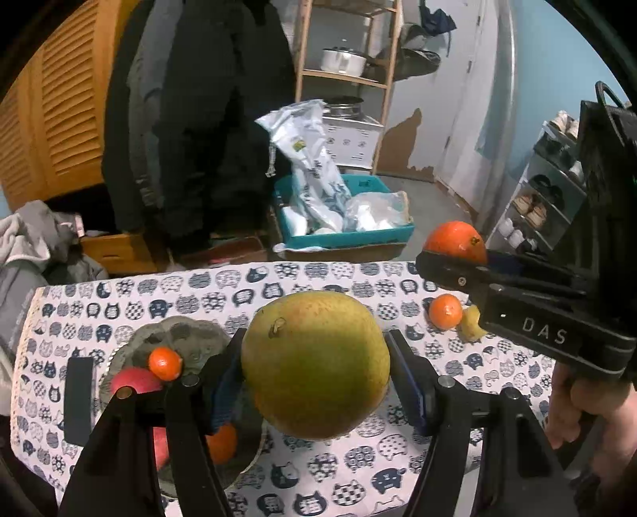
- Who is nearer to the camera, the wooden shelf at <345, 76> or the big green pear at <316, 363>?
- The big green pear.
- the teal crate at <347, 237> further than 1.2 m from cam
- No.
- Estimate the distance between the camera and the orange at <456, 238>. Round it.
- ~0.13 m.
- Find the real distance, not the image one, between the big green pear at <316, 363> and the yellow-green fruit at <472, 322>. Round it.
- ~0.41 m.
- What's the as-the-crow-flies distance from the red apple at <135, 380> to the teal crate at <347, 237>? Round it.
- ~0.51 m.
